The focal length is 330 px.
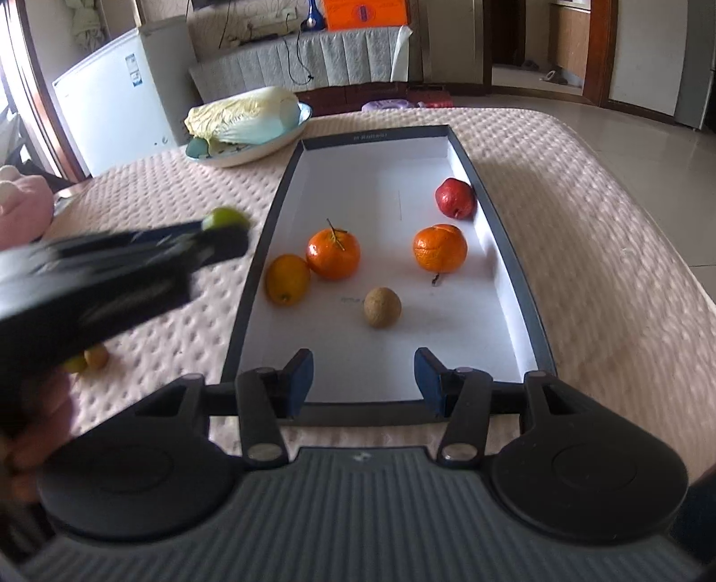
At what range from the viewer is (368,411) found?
151mm

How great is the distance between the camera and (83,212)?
1.436 ft

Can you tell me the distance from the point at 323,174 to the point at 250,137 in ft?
0.507

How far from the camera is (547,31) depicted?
7.292ft

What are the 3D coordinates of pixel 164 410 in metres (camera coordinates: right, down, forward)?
(-0.050, 0.034, 0.068)

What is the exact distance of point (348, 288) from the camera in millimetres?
245

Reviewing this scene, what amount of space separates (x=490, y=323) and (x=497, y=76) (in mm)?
2754

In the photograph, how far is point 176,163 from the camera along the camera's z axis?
1.581 feet

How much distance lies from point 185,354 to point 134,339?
0.068m

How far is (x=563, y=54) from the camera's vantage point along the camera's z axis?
215.5 centimetres

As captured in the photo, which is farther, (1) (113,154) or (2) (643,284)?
(1) (113,154)

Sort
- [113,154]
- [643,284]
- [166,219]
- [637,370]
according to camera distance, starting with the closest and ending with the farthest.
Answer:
[637,370]
[643,284]
[166,219]
[113,154]

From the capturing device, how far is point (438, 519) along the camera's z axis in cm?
3.9

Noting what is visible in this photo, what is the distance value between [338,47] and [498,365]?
1686 mm

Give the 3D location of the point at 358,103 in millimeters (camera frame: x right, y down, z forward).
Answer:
(-27, -911, 1607)

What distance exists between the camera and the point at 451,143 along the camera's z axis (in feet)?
1.096

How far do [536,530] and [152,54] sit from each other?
201.7cm

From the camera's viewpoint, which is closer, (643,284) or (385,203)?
(643,284)

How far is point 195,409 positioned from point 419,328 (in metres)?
0.167

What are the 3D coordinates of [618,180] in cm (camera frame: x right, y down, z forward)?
(32.2, -11.9, 31.5)

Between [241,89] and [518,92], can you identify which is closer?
[241,89]

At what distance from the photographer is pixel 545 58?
245.1 cm

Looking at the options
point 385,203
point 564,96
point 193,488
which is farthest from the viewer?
point 564,96
